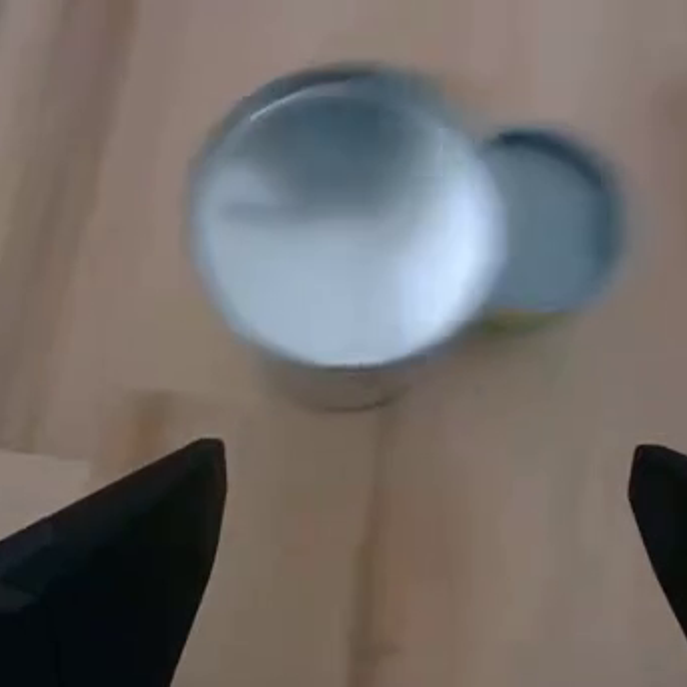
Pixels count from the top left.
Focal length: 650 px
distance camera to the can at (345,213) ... 136 mm.
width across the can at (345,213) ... 67 mm.
